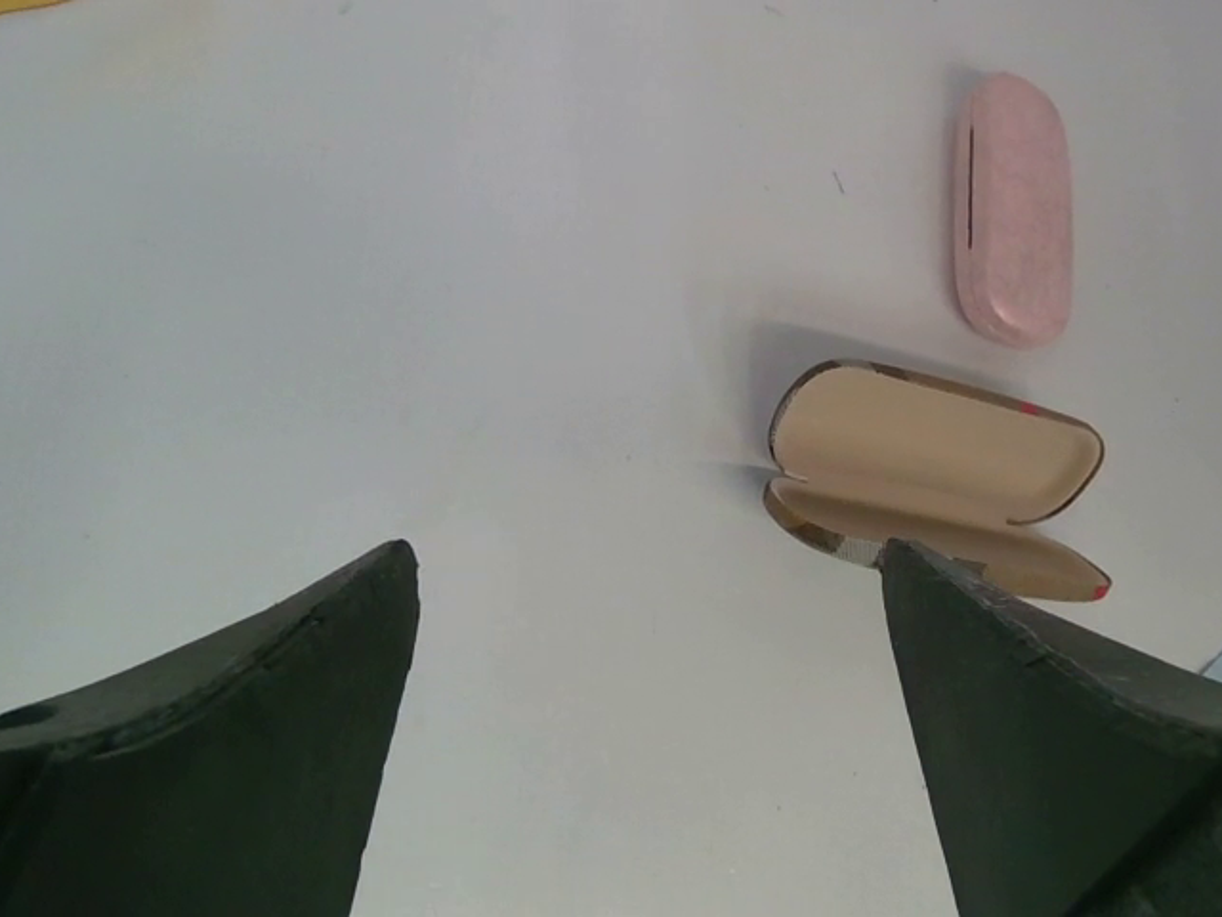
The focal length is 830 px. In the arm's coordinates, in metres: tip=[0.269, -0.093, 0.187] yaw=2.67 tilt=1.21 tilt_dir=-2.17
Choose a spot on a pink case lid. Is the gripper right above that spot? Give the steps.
Pink case lid: pixel (1011, 182)
Going straight down, the gripper lands at: (502, 644)
Error right in the image ≈ 0.239 m
Error up in the image ≈ 0.235 m
Image right, in the arm's axes = (cos(yaw), sin(yaw)) = (cos(2.67), sin(2.67)) = (-0.891, 0.454)
Image up, in the arm's axes = (-sin(yaw), cos(yaw)) = (-0.454, -0.891)
Move = error right × image right + error up × image up = 0.239 × (-0.891, 0.454) + 0.235 × (-0.454, -0.891) = (-0.320, -0.101) m
New position = tip + move = (0.269, -0.093) + (-0.320, -0.101) = (-0.051, -0.194) m
Length of the move = √((-0.320)² + (-0.101)²) = 0.336 m
Lined up (within 0.02 m)? 0.336 ≥ 0.02, so no
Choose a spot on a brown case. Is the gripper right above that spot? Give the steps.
Brown case: pixel (921, 459)
Going straight down, the gripper lands at: (502, 644)
Error right in the image ≈ 0.180 m
Error up in the image ≈ 0.085 m
Image right, in the arm's axes = (cos(yaw), sin(yaw)) = (cos(2.67), sin(2.67)) = (-0.891, 0.454)
Image up, in the arm's axes = (-sin(yaw), cos(yaw)) = (-0.454, -0.891)
Move = error right × image right + error up × image up = 0.180 × (-0.891, 0.454) + 0.085 × (-0.454, -0.891) = (-0.199, 0.006) m
New position = tip + move = (0.269, -0.093) + (-0.199, 0.006) = (0.070, -0.087) m
Length of the move = √((-0.199)² + 0.006²) = 0.199 m
Lined up (within 0.02 m)? 0.199 ≥ 0.02, so no
